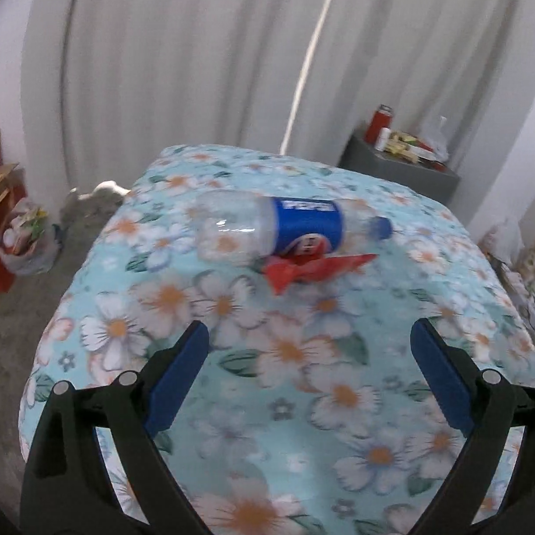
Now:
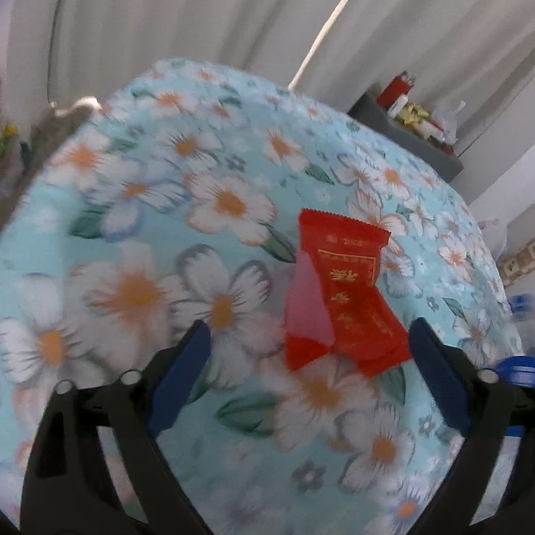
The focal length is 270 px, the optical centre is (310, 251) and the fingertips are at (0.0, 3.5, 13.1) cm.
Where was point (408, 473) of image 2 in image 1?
[378, 423]
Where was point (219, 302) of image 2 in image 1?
[221, 300]
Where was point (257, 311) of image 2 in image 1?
[245, 303]
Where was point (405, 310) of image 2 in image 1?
[367, 299]
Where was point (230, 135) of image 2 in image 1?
[223, 199]
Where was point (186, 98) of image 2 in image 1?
[190, 178]
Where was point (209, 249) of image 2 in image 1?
[214, 271]
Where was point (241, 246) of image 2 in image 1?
[234, 268]
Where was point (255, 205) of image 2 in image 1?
[243, 243]
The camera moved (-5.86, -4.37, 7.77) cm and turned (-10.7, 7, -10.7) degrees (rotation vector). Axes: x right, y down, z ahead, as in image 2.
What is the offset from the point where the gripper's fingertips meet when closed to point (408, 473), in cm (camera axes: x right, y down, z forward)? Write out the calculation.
Match in image 1: (378, 423)
Lens distortion: too large to triangulate
Depth by eye ≈ 12.4 cm
Right of the camera ≈ 6.5 cm
Down from the camera ≈ 14.7 cm
Offset = (right, down, depth) - fingertips = (6.5, 14.7, 12.4) - (0.0, 3.5, 13.1) = (6.5, 11.2, -0.7) cm
Would the fingertips close on that exact spot? no
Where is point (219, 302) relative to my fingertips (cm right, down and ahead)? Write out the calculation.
Match in image 1: (221, 300)
Lens distortion: small
Corrected for the turn = (221, 300) rotated by (10.7, -7, 10.7) degrees = (181, 229)
Parallax in y = 229 - 302 = -73 px
Pixels from centre = 229 - 251 = -22 px
Depth = (focal length · move down - pixels from centre · move ahead) / parallax = (270 · (-4.37) - (-22) · 7.77) / (-73) = (-1179.9 - (-170.94)) / (-73) = -1008.96 / (-73) = 13.8 cm
Right of the camera ≈ -5.0 cm
Down from the camera ≈ 2.8 cm
Offset = (right, down, depth) - fingertips = (-5.0, 2.8, 13.8) - (0.0, 3.5, 13.1) = (-5.0, -0.7, 0.7) cm
Would the fingertips close on that exact spot? maybe
